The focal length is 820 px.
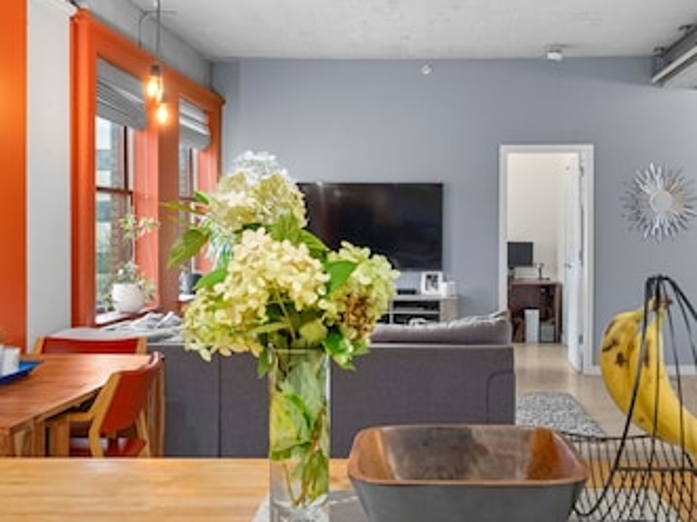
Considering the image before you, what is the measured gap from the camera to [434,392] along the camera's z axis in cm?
366

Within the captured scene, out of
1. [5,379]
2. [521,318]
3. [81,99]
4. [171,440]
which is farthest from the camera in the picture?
[521,318]

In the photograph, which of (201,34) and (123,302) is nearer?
(123,302)

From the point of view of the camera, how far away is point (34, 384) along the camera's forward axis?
290 cm

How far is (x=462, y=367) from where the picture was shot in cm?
363

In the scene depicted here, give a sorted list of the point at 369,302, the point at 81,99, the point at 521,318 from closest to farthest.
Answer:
the point at 369,302 < the point at 81,99 < the point at 521,318

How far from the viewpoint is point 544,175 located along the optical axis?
31.9 feet

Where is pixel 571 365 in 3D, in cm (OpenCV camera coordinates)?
(205, 96, 741)

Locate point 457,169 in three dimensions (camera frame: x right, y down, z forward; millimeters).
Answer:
(985, -819, 7289)

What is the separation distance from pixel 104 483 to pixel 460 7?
4859 millimetres

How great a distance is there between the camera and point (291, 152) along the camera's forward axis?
7.43 meters

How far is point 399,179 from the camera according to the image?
24.1 ft

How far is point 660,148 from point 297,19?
3357mm

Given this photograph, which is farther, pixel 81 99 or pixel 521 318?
pixel 521 318

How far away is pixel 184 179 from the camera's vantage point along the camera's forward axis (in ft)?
22.8

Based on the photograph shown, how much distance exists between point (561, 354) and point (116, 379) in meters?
6.16

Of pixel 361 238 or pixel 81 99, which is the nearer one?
pixel 81 99

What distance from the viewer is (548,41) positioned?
21.4ft

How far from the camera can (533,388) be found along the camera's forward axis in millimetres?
6371

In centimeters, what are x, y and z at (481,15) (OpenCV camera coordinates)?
(95, -175, 578)

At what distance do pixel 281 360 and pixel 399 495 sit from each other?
0.22 metres

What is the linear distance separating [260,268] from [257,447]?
2952 millimetres

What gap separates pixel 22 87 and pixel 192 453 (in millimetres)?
1900
